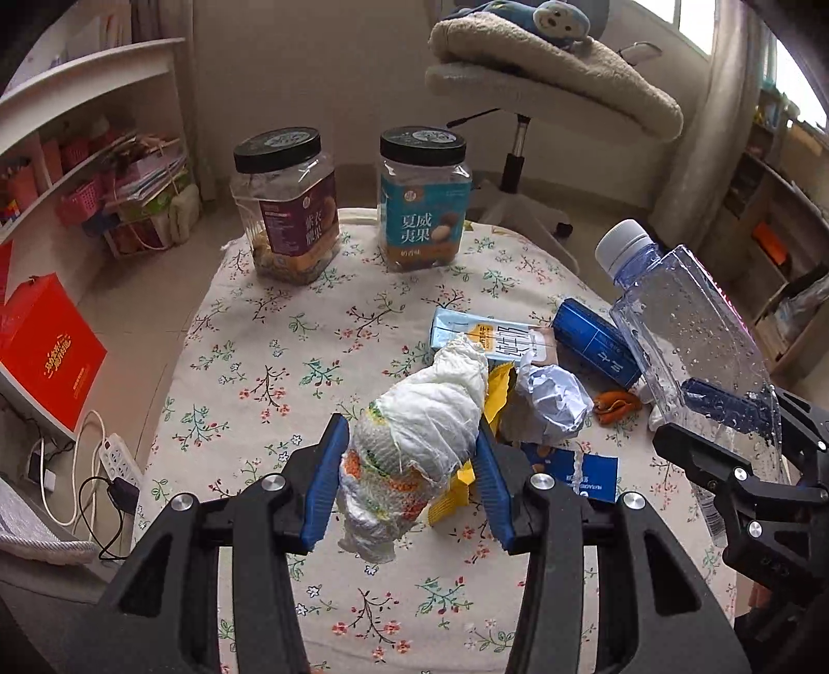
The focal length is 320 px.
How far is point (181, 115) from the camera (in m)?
0.691
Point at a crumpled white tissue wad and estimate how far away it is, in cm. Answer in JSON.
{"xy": [415, 441], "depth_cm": 9.4}
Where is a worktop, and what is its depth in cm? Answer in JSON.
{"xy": [249, 331], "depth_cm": 31.0}
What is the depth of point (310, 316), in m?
0.324
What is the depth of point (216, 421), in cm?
24.5
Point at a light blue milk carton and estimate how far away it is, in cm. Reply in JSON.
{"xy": [487, 336], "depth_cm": 28.4}
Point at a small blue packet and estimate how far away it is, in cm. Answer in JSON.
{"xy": [586, 472], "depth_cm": 20.9}
